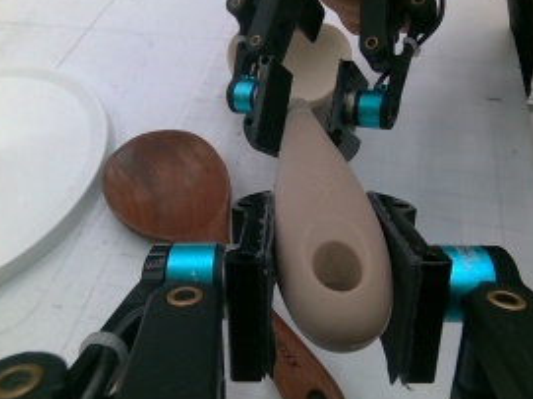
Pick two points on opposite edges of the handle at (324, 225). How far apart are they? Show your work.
Physical size ~ 2.1 cm
Opposite edges: (276, 229), (376, 221)
Size in pixels = sqrt((376 - 276)**2 + (229 - 221)**2) = 100 px
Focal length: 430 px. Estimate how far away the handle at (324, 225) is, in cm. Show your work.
Distance from the camera = focal length * physical size / size in pixels = 430 * 2.1 / 100 = 9.0 cm
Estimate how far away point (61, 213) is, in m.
0.254
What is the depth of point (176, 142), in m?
0.282
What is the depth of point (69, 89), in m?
0.324
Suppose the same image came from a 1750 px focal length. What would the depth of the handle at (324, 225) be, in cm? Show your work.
Distance from the camera = focal length * physical size / size in pixels = 1750 * 2.1 / 100 = 36.8 cm
